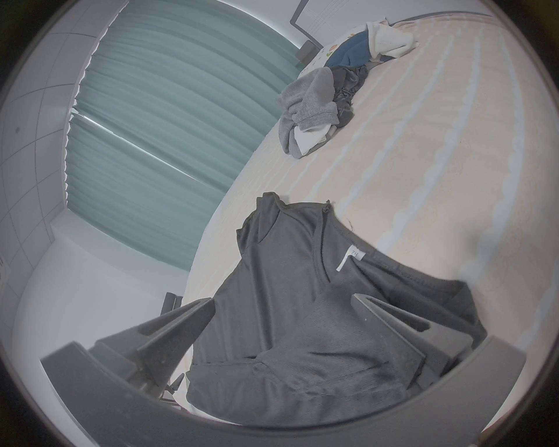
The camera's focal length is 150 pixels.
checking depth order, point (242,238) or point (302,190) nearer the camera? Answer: Point (302,190)
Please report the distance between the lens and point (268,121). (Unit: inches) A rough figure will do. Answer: 50 in
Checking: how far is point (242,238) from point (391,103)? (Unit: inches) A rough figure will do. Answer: 17 in
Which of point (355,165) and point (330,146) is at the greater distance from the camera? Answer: Point (330,146)
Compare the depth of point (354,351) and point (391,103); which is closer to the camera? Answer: Point (354,351)
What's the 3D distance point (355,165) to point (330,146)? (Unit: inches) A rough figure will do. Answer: 4 in
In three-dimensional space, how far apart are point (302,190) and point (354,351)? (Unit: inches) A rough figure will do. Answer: 10 in
